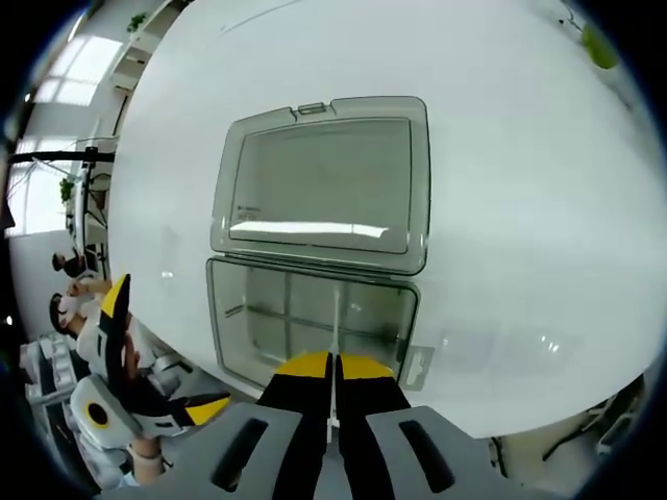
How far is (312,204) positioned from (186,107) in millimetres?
296

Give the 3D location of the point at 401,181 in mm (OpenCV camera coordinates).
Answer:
(42, -46, 127)

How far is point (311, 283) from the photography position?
0.18 meters

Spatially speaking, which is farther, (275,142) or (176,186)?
(176,186)

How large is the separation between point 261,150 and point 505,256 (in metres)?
0.21

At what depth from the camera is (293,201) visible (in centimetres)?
15.2

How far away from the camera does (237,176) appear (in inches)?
6.54

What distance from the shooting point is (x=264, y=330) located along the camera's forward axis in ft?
0.68

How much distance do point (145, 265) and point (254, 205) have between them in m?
0.32

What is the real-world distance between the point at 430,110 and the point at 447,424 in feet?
0.64

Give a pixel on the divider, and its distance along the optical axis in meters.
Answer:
(337, 309), 0.175 meters

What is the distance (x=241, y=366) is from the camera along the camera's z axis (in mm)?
185

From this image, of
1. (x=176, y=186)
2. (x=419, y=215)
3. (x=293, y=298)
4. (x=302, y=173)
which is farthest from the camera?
(x=176, y=186)

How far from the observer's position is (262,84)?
0.18 meters

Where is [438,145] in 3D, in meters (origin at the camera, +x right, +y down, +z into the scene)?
(0.078, -0.083, 0.139)

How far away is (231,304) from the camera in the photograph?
189 millimetres

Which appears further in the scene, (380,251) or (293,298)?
(293,298)

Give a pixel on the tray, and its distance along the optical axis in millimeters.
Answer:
(261, 319), 206 millimeters

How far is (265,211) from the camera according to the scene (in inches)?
6.26
